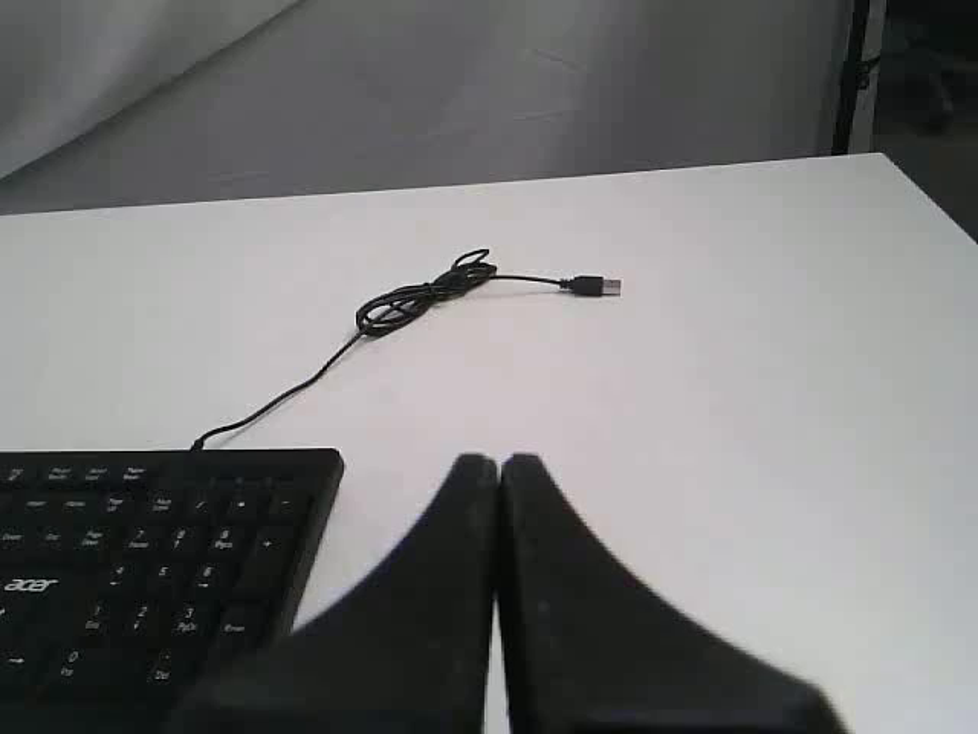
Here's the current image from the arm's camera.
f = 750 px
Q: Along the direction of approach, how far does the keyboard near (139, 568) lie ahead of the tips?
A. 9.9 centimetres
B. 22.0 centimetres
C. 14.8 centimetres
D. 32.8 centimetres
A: C. 14.8 centimetres
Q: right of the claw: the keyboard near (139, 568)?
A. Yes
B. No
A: B. No
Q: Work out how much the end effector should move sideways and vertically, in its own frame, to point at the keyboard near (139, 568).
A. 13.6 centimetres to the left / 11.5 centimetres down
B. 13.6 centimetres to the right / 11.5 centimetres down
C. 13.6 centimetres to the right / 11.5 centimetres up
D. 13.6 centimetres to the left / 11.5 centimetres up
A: A. 13.6 centimetres to the left / 11.5 centimetres down
